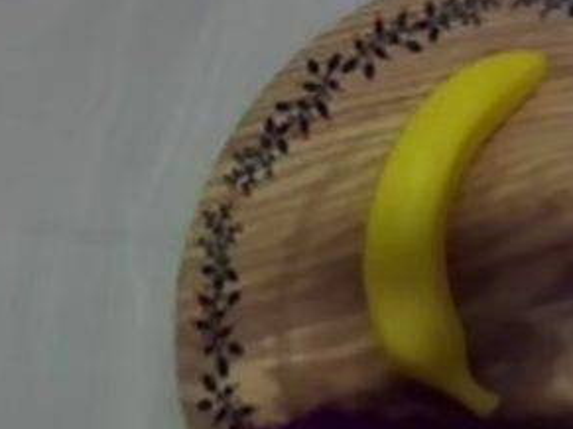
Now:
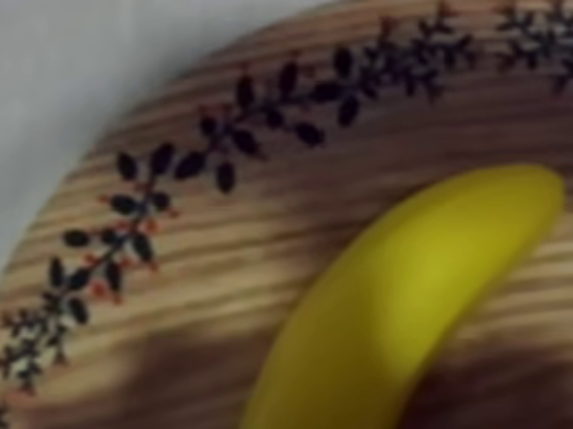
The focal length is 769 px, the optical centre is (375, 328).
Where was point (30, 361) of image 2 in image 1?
[249, 176]
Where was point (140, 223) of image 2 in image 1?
[321, 96]
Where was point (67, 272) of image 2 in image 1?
[276, 125]
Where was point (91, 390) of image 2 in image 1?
[287, 190]
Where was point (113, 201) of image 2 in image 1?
[304, 85]
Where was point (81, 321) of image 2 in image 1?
[283, 151]
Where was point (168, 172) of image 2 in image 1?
[337, 68]
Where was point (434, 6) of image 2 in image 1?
out of view
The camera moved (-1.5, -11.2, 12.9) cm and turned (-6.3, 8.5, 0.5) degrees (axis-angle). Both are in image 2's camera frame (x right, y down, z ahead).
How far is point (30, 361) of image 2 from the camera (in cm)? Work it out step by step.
Same point in image 1: (249, 176)
Lens distortion: too large to triangulate
Depth ≈ 18.6 cm
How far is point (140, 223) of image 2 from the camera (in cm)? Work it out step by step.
Same point in image 1: (321, 96)
Lens distortion: too large to triangulate
Depth ≈ 18.0 cm
